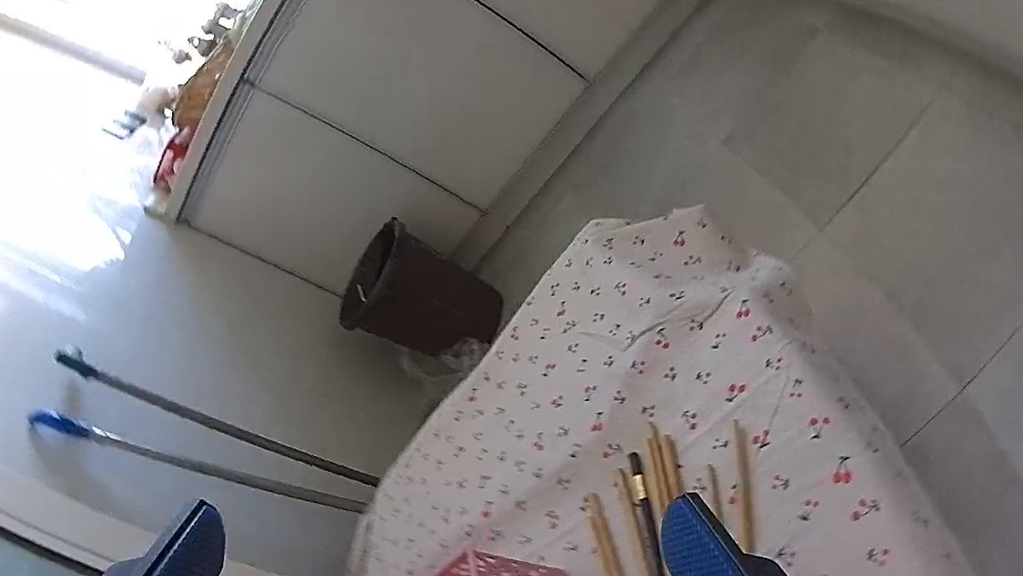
For my lab report, what is the width of the dark bin? Report lengths in centimeters. Tell me briefly.
The breadth of the dark bin is about 21.2 centimetres.
Determine the distance from the dark bin seen at (x=407, y=292) to the pale bamboo chopstick seen at (x=609, y=556). Report lengths in centimeters. Reply in plain English.
Straight-line distance, the dark bin seen at (x=407, y=292) to the pale bamboo chopstick seen at (x=609, y=556): 79.3 centimetres.
Tell me the distance from the viewpoint to the pale bamboo chopstick seen at (x=609, y=556). Report lengths in centimeters. Answer in a sentence.
From the lens, the pale bamboo chopstick seen at (x=609, y=556) is about 37.4 centimetres away.
Could you estimate how far the dark bin is from the camera? Report lengths in centimeters. Answer in a sentence.
Seen from the camera, the dark bin lies at a depth of 109.3 centimetres.
